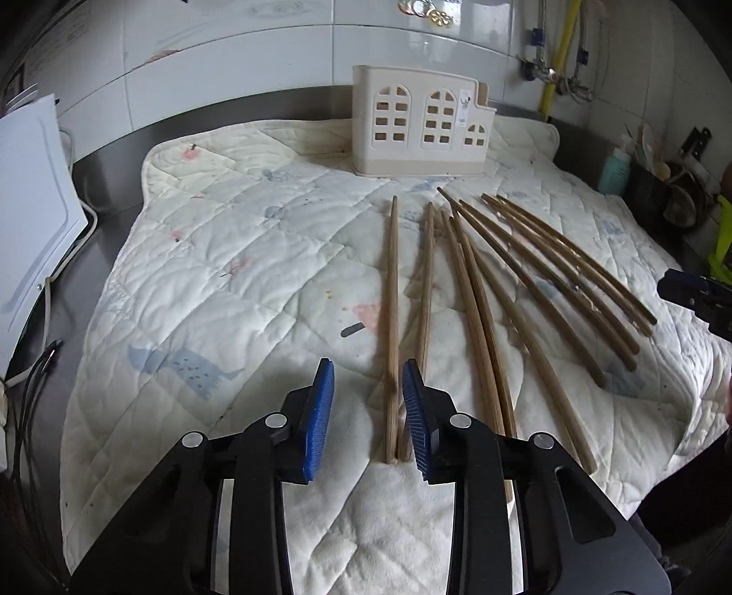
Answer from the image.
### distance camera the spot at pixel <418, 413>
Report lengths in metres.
0.084 metres

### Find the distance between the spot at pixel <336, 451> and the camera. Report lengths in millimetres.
112 millimetres

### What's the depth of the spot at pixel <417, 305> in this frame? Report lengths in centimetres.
17.6 centimetres

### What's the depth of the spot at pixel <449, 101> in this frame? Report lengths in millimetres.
273 millimetres

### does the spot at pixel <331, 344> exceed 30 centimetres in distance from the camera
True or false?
false

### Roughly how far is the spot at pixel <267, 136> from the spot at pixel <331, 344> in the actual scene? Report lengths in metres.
0.337 metres

